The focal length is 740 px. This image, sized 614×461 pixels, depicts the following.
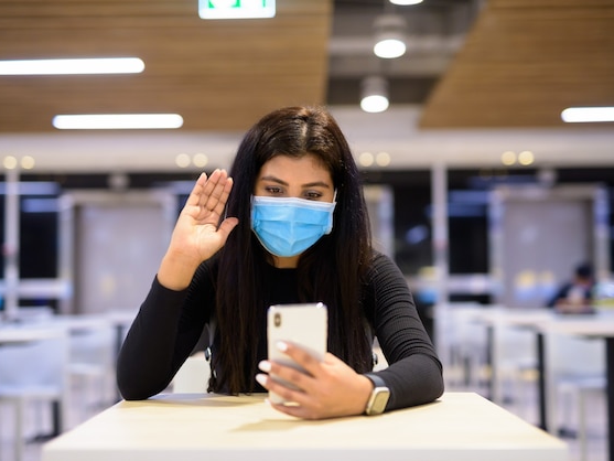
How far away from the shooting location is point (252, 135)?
180 centimetres

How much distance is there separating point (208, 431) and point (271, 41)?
4.15 meters

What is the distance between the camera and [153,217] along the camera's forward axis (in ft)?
37.5

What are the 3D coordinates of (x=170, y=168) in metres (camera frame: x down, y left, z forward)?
(-0.90, 1.98, 10.70)

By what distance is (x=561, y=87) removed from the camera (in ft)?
20.8

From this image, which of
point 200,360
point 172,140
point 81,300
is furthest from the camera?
point 81,300

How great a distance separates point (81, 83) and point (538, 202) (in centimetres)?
759

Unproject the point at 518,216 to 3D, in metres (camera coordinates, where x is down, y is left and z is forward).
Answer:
(-0.21, -3.23, 11.33)

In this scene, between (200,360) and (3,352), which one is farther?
(3,352)

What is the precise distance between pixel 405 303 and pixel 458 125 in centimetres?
701

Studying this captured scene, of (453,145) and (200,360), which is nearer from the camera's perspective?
(200,360)

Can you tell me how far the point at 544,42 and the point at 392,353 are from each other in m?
4.01

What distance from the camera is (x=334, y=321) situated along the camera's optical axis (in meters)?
1.82

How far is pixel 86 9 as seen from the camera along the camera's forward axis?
4.31 m

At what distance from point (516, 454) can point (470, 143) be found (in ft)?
29.1

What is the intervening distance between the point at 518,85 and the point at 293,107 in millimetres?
4921

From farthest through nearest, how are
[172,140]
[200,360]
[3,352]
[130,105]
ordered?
[172,140] > [130,105] > [3,352] > [200,360]

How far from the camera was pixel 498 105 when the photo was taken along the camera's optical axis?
7189 mm

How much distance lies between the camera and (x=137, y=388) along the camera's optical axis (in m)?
1.55

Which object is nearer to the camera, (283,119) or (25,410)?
(283,119)

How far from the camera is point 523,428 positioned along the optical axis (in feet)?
3.89

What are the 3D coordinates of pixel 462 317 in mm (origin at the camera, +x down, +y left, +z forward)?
(928, -1667, 7964)

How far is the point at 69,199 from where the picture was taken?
444 inches
